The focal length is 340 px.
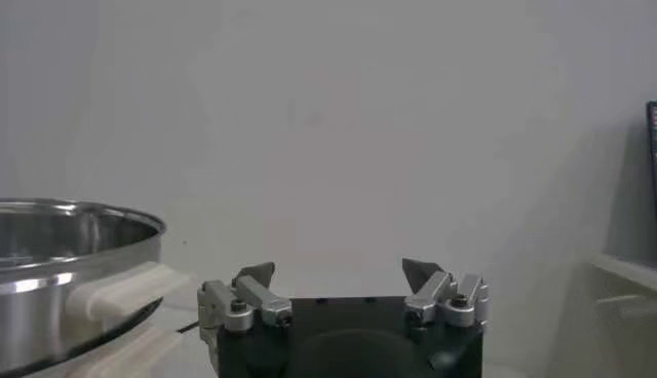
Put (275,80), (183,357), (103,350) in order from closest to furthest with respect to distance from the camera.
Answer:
(103,350)
(183,357)
(275,80)

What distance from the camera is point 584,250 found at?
0.54 meters

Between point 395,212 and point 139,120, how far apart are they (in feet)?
1.63

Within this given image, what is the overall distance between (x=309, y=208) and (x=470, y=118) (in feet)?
1.01

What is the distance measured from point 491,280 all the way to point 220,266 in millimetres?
482

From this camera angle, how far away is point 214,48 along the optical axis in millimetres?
592

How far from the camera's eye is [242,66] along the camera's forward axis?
588 millimetres

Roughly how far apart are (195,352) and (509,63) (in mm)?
669

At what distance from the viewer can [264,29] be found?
0.58 m

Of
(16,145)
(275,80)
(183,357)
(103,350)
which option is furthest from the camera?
(16,145)

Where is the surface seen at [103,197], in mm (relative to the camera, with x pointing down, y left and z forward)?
(5, 442, 652)

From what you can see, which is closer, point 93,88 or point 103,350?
point 103,350

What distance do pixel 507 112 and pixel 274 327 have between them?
53.5 cm

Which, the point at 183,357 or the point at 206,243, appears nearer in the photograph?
the point at 183,357

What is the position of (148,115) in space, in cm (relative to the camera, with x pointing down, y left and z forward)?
(-14.7, 33.7, 62.0)

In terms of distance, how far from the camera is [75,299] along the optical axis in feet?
0.78

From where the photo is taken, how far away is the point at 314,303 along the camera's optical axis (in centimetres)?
17.1

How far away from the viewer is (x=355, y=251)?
59.2cm

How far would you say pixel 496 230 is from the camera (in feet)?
1.83

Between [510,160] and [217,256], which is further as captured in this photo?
[217,256]

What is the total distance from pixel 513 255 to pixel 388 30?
424 millimetres

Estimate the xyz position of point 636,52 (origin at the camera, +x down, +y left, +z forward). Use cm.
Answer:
(-21.7, -46.8, 51.2)

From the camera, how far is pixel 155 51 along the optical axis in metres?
0.61
